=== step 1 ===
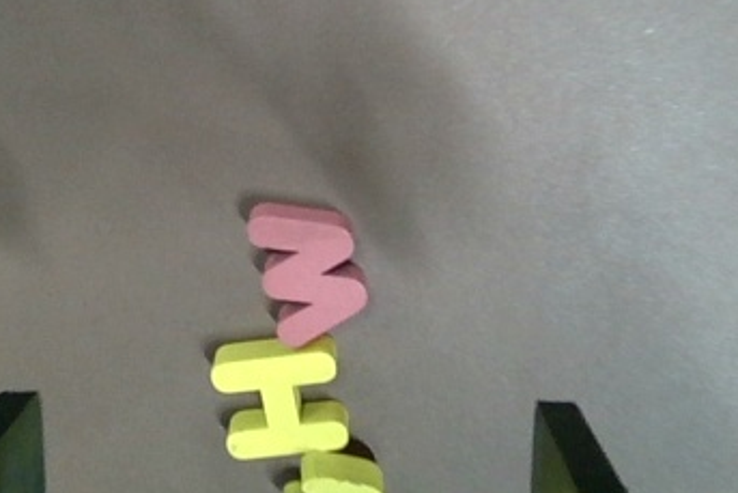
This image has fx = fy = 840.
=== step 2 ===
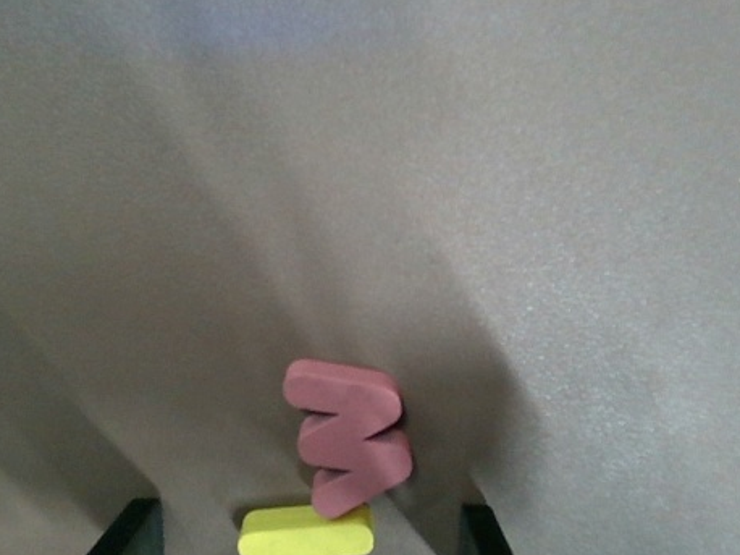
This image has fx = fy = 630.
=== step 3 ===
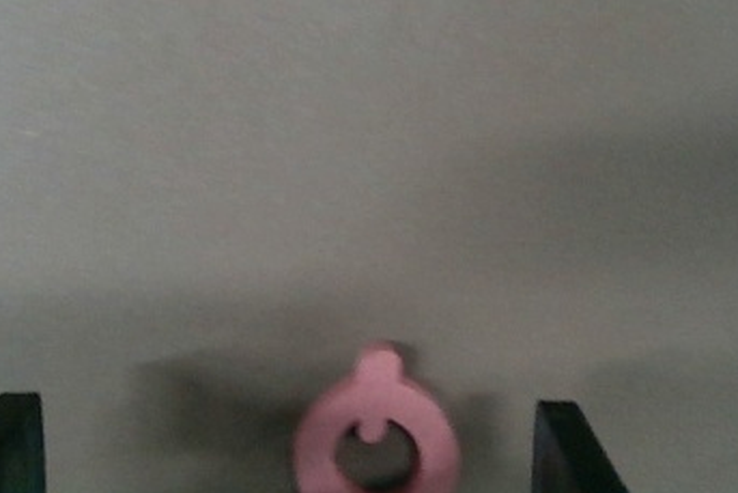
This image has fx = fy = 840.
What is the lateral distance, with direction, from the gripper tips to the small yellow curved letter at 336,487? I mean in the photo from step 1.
right: 0.9 cm
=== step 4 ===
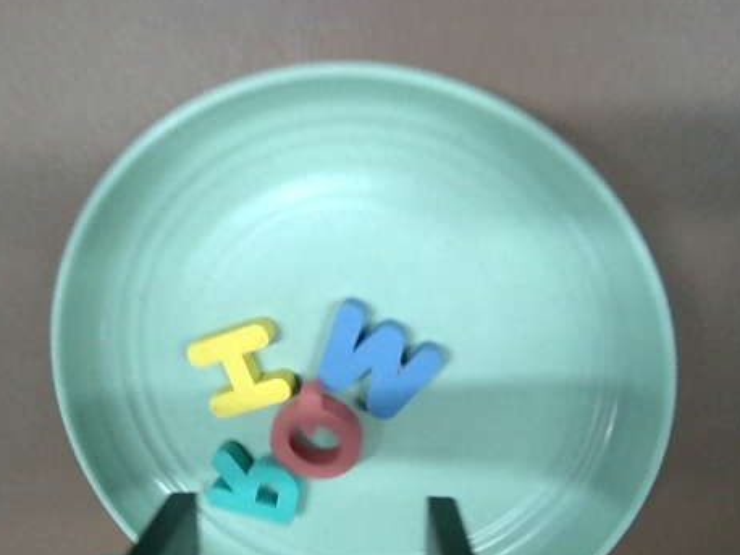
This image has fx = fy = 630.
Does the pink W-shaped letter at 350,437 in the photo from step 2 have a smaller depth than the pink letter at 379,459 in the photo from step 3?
yes
